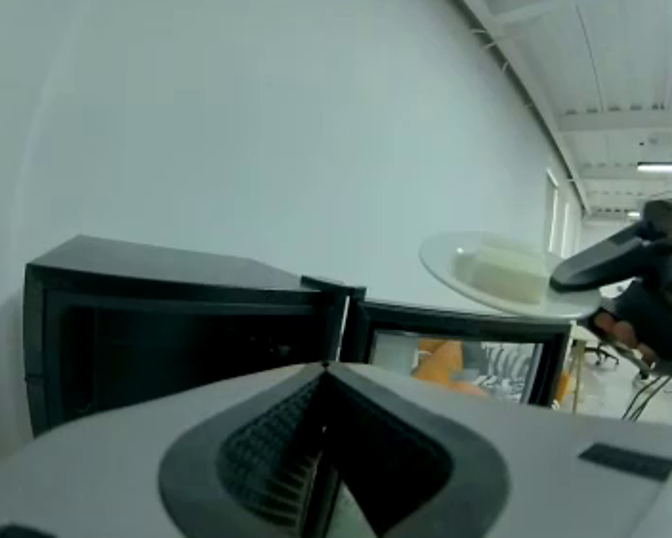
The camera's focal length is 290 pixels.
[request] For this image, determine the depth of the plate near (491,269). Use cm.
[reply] ~19.4 centimetres
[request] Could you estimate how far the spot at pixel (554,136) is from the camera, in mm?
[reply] ~2283 millimetres
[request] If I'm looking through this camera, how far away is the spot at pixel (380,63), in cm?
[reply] ~97.9 centimetres
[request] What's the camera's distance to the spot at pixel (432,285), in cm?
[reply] ~141.4 centimetres
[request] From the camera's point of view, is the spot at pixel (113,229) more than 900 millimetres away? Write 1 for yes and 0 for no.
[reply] 0
